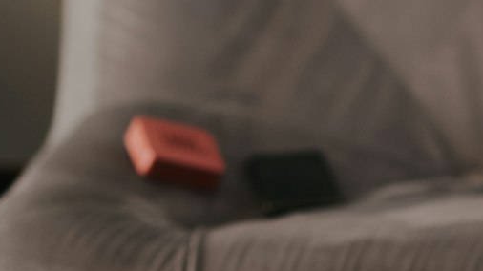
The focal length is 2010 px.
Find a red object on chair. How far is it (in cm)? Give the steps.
Location: (175, 152)
Edge pixels: (123, 133), (223, 172)
Apparent size = sqrt((223 - 123)^2 + (172 - 133)^2) = 107 px
True size: about 10.9 cm
Depth = focal length * true size / apparent size = 2010 * 10.9 / 107 = 204.8 cm
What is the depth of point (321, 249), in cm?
187.0
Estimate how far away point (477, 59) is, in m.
2.349
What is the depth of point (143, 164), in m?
2.030
